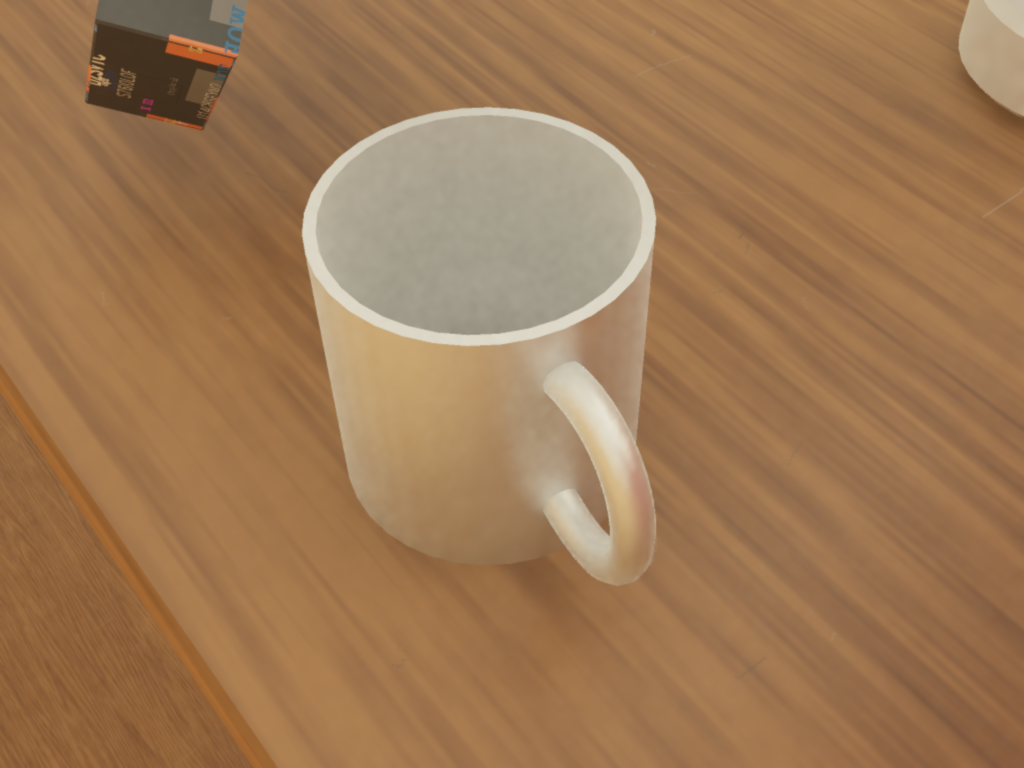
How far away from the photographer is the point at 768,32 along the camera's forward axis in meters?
0.48

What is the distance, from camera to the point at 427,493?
0.31m

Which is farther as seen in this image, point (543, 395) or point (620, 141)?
point (620, 141)

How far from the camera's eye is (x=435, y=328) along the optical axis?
36.9 centimetres

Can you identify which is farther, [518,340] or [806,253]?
[806,253]

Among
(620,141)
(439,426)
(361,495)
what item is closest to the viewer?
(439,426)

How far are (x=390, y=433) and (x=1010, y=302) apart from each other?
0.673 feet

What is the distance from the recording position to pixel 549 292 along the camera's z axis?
35.7 cm

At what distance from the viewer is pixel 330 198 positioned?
301 millimetres

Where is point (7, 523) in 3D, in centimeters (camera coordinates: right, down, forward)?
(-47.0, 13.0, 117.7)

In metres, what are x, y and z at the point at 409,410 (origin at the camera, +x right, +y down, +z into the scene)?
(-0.023, 0.006, 0.286)

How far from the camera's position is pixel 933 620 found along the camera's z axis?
1.034ft

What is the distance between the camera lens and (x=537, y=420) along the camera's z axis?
11.27 inches

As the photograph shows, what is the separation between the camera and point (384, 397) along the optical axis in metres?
0.29

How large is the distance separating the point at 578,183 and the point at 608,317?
58 millimetres

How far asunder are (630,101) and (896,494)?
185mm

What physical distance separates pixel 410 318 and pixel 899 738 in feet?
0.56

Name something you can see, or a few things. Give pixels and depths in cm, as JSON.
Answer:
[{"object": "mug", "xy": [490, 403], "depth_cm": 27.9}]
